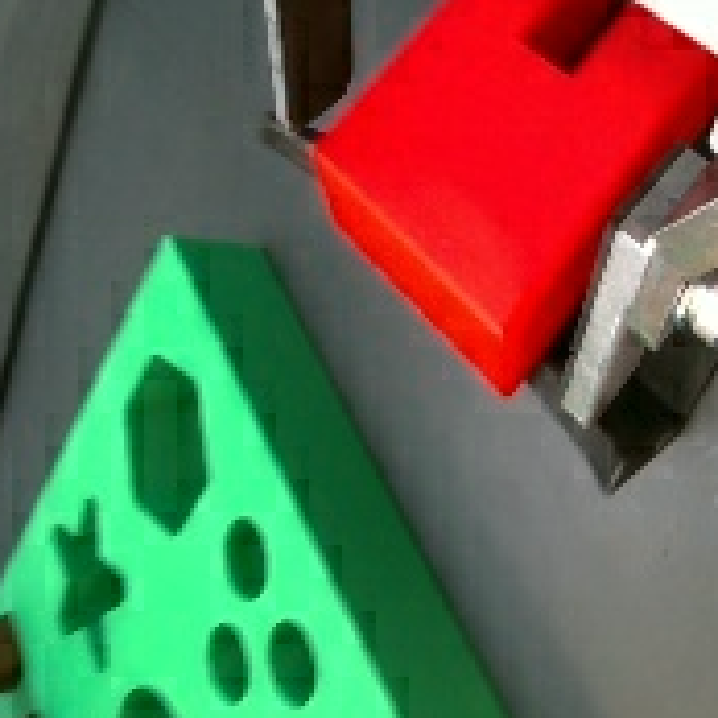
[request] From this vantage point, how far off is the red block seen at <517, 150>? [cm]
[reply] Roughly 14.7 cm.
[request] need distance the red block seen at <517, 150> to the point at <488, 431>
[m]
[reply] Roughly 0.098 m in a straight line.
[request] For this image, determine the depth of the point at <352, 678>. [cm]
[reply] Approximately 20.3 cm.
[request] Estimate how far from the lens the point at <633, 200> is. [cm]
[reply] It's about 10.3 cm away.
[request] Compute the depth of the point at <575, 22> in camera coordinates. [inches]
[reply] It's 6.7 in away.
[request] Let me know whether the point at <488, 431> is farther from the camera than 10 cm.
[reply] yep
